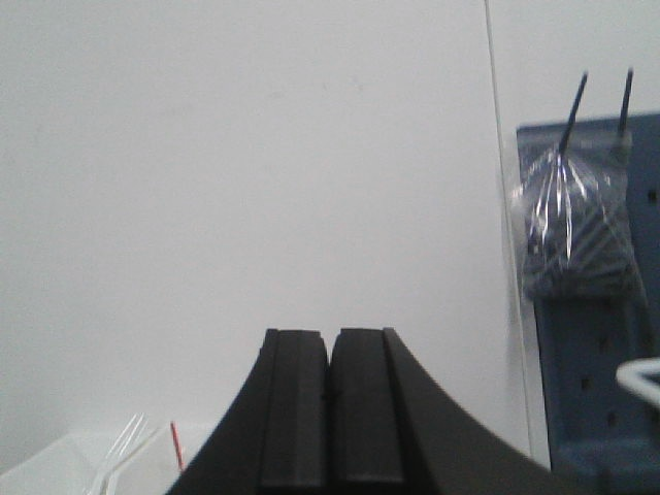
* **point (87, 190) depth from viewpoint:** 876 mm.
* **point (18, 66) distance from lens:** 895 mm.
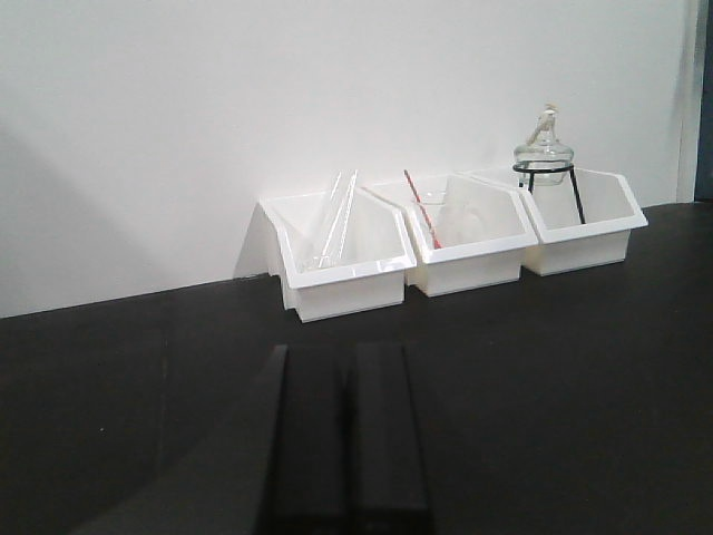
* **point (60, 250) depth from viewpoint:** 738 mm.
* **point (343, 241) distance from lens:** 797 mm.
